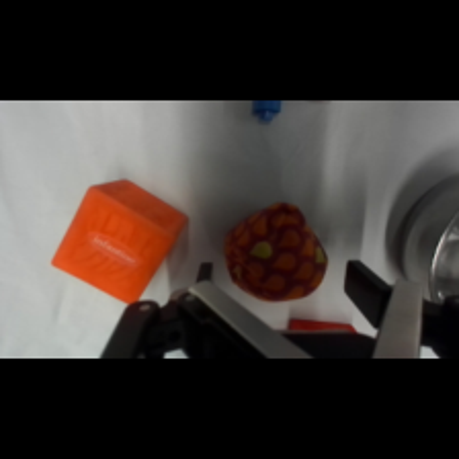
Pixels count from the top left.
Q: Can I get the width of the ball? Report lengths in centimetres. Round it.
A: approximately 6cm
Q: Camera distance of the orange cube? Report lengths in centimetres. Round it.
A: approximately 14cm
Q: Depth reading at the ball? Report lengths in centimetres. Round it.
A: approximately 15cm
